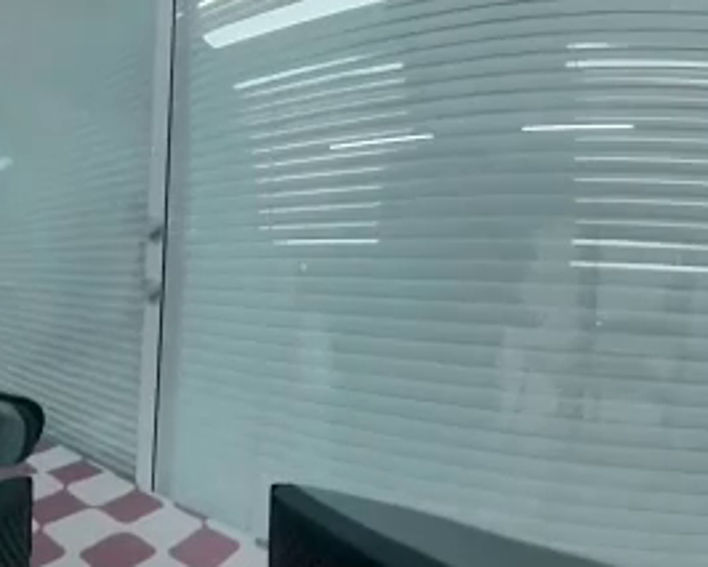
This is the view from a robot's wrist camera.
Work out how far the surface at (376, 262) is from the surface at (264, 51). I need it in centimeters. About 34.4 cm apart.
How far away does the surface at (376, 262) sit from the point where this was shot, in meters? 0.505 m, roughly.
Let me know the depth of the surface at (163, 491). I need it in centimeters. Approximately 53.7 cm.
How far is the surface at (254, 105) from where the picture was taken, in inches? About 21.7 in from the camera.
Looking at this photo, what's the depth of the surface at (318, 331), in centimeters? It's about 51.7 cm away.
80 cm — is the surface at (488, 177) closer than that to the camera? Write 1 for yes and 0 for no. 1
